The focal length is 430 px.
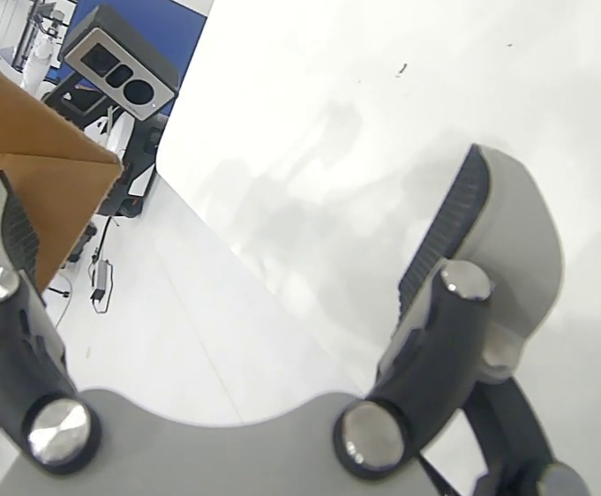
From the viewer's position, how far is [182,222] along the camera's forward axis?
2.329 meters

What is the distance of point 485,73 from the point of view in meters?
0.272

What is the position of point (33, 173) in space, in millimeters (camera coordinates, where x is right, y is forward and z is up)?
(-79, 116, 20)

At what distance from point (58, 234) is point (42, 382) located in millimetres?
70

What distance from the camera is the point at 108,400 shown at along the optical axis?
0.208 feet

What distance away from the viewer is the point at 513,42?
26.2 centimetres

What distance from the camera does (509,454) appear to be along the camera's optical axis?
89 mm

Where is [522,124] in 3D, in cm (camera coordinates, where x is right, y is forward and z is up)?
(12.2, 25.2, 6.9)

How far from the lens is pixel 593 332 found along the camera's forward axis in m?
0.218

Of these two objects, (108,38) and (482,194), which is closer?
(482,194)

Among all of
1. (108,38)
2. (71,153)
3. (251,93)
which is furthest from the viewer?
(251,93)

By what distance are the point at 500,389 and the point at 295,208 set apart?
11.57 inches

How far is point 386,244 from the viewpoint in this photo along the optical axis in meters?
0.305

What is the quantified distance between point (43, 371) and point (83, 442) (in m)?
0.021

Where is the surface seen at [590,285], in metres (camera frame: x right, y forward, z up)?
(0.126, 0.220, -0.014)

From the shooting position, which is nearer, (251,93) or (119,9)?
(251,93)

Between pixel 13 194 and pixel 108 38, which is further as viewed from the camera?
pixel 108 38

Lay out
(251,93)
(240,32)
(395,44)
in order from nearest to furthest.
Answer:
(395,44), (251,93), (240,32)

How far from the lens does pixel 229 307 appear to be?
1802mm

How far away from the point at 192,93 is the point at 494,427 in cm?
62.4

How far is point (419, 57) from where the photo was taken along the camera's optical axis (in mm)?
311

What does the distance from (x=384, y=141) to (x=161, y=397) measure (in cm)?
198.7

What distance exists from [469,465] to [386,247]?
0.119 m
